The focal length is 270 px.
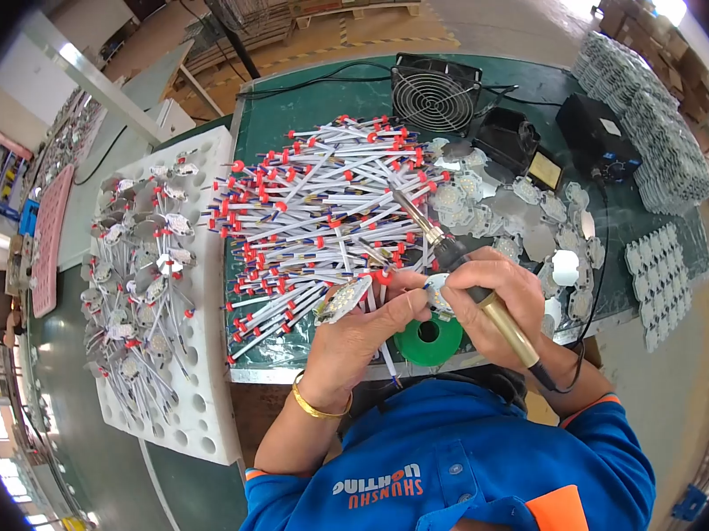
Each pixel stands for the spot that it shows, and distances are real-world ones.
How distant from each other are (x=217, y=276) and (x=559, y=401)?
1.650 ft

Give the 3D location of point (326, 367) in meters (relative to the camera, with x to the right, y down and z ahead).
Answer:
(-0.022, 0.078, 0.198)

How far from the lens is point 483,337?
0.606ft

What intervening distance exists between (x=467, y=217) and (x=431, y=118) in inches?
6.40

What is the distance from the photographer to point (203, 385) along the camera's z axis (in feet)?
1.007

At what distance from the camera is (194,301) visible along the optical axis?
336mm

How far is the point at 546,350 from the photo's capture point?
20.0cm

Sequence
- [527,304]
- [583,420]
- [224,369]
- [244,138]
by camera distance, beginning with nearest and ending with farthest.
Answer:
[527,304], [583,420], [224,369], [244,138]

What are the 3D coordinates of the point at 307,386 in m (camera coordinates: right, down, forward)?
(-0.040, 0.101, 0.208)

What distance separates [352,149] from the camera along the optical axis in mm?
322

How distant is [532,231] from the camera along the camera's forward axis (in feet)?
1.005

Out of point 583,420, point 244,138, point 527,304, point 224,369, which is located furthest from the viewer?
point 244,138

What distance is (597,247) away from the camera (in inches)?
11.77

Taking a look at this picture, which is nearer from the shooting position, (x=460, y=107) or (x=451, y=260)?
(x=451, y=260)

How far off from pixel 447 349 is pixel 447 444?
4.07 inches

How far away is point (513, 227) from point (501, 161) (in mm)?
113

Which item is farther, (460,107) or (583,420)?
(460,107)

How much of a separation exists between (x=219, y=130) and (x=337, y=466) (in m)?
0.542

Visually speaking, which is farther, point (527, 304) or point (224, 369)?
point (224, 369)

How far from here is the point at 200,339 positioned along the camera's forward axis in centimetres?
32.1

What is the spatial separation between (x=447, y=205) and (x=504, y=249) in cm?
10.0

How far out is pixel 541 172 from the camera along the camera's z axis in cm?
32.5

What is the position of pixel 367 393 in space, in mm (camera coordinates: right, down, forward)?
(21, 228, 446)
